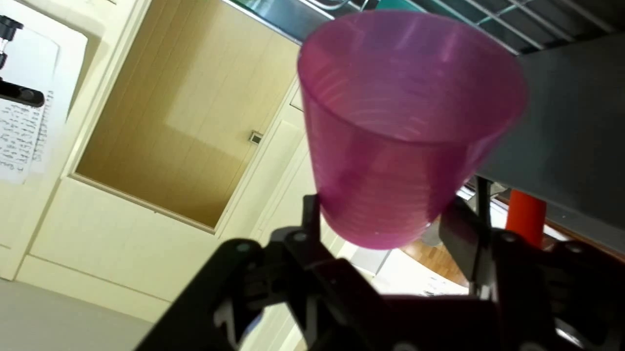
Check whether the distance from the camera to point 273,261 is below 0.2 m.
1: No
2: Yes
2: Yes

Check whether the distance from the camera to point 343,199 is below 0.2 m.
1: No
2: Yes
2: Yes

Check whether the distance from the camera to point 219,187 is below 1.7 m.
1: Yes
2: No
2: No

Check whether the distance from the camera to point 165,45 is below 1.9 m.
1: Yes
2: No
2: No

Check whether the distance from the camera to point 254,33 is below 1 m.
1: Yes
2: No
2: No

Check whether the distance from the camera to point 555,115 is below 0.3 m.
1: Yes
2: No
1: Yes

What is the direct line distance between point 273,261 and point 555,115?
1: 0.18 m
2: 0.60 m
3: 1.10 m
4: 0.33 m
1: 0.18 m

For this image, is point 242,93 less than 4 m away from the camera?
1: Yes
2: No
1: Yes

